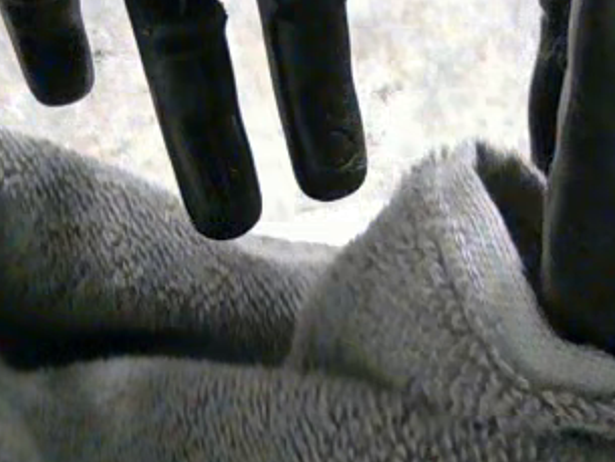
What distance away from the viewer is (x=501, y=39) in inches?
34.18

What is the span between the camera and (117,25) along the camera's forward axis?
0.689m

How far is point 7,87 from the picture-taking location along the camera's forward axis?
2.149ft

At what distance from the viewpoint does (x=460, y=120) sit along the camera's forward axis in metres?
0.855

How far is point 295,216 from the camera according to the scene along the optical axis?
30.71 inches

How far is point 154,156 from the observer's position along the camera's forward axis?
71.3 centimetres

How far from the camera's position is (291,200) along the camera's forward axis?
777 millimetres

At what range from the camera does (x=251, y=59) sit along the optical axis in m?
0.746
